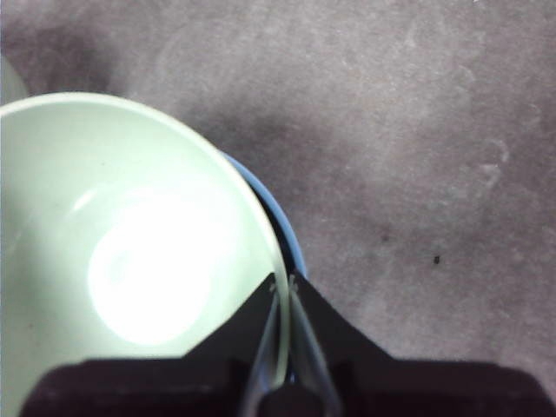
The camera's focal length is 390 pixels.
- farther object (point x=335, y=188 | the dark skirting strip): Not found
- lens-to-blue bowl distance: 15.1 centimeters
